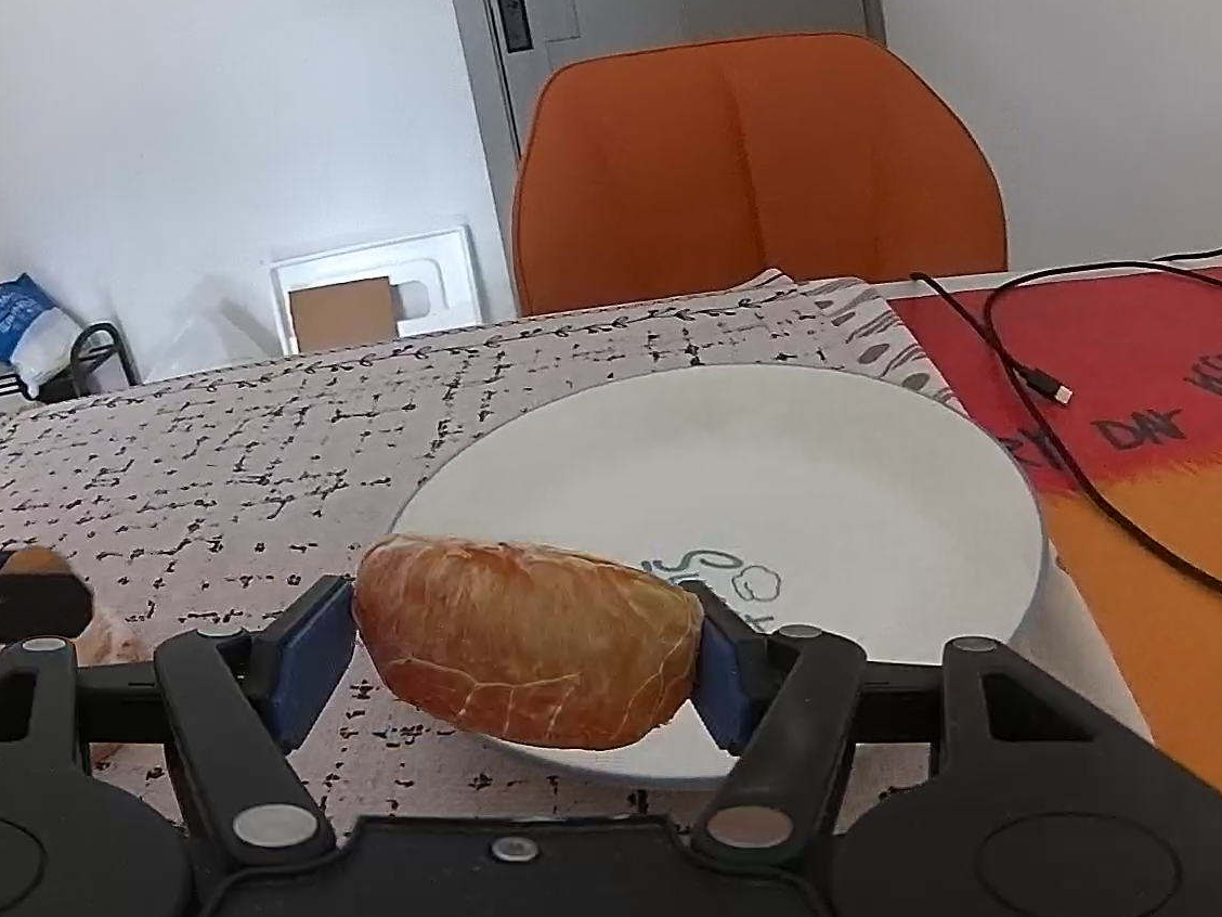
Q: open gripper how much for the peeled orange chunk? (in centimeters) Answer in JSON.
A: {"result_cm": 3.1}
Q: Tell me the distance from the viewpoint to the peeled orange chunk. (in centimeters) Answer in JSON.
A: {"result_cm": 11.3}
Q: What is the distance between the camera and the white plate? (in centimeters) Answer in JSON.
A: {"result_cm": 28.4}
